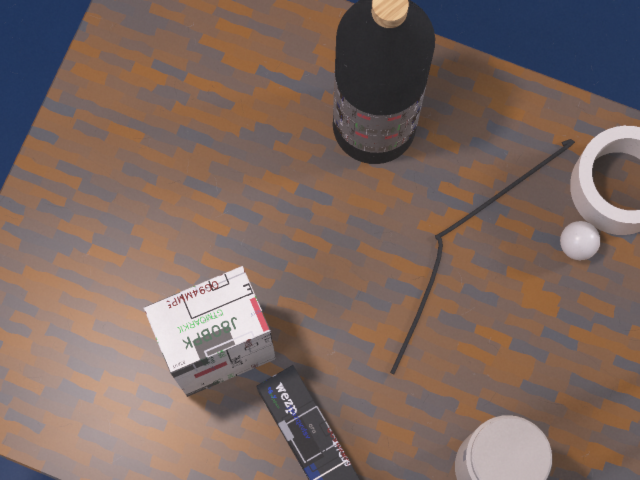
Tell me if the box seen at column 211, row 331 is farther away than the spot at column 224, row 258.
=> No
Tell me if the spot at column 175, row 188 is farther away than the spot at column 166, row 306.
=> Yes
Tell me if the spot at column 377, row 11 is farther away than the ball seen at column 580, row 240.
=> No
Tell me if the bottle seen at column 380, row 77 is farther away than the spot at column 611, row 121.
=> No
